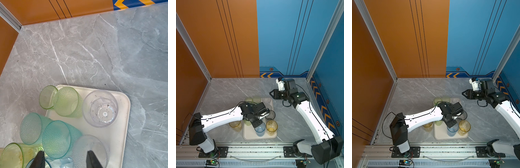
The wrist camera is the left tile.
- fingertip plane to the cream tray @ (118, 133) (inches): 6.6
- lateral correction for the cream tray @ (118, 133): right
